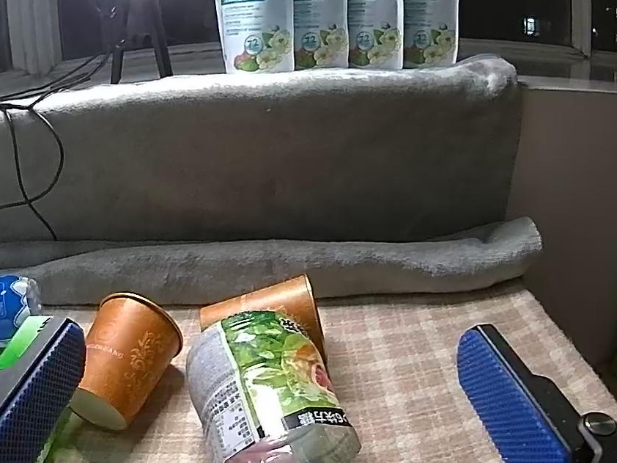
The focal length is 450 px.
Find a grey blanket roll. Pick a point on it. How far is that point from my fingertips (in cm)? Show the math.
Where the fingertips would meet: pixel (270, 322), depth ≈ 12.9 cm
Grey blanket roll: pixel (75, 274), depth ≈ 41.3 cm
Ahead = object depth − fingertip depth = 41.3 − 12.9 = 28.4 cm
Right of the fingertips ≈ -18.9 cm
Down from the fingertips ≈ 4.0 cm
Distance = √(ahead² + right² + down²) = √(28.4² + (-18.9)² + 4.0²) = 34.3 cm
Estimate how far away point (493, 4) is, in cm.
109.1
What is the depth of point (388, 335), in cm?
35.8
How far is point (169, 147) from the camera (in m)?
0.415
